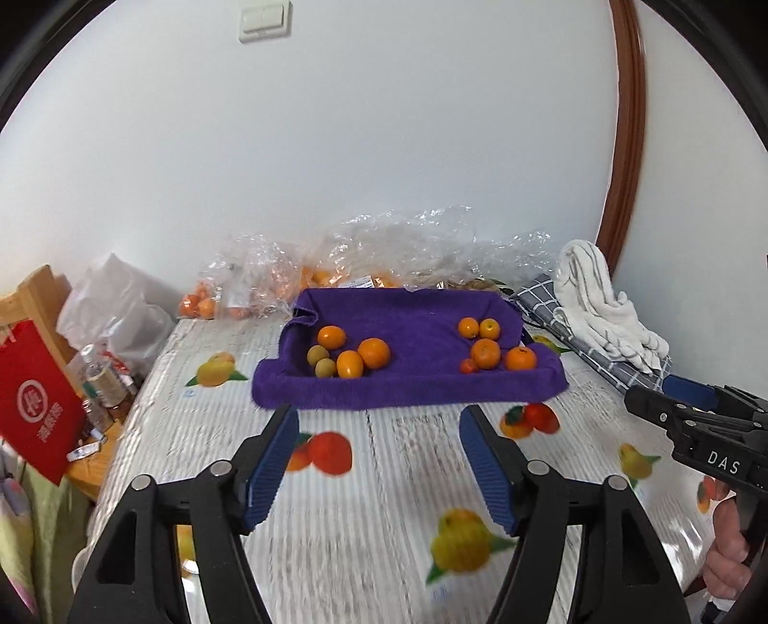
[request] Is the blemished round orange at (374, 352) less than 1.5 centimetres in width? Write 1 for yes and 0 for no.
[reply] 0
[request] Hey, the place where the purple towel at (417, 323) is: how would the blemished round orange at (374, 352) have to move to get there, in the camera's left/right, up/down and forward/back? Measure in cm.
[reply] 6.3 right, 3.7 up, 9.5 forward
